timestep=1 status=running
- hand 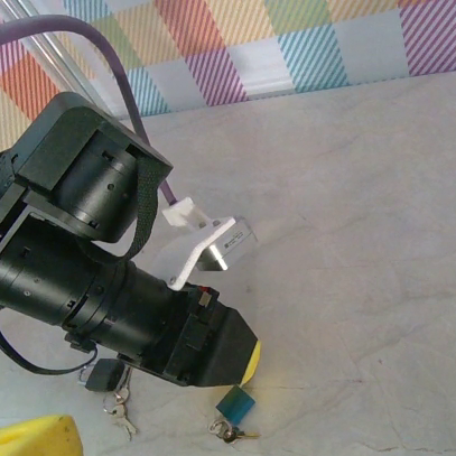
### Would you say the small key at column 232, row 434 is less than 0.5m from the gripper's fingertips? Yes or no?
Yes.

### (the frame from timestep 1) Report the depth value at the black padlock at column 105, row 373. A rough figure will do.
0.41m.

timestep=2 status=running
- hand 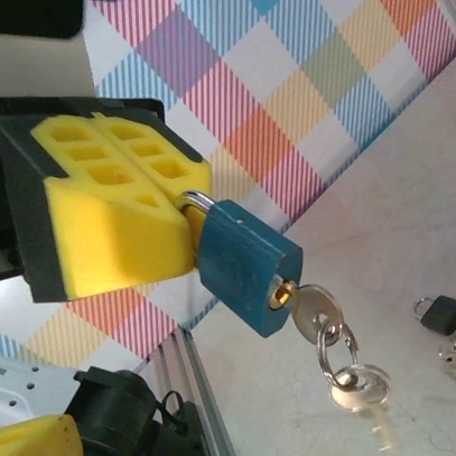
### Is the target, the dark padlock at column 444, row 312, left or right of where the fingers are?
Right.

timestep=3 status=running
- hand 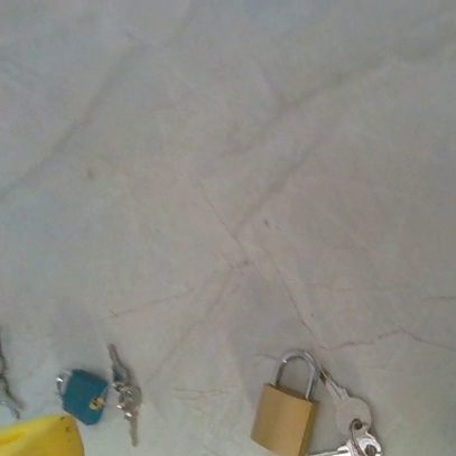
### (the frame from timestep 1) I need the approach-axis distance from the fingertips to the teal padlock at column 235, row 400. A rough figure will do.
0.20m.

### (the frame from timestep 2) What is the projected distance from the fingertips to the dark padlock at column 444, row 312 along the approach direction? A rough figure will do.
0.25m.

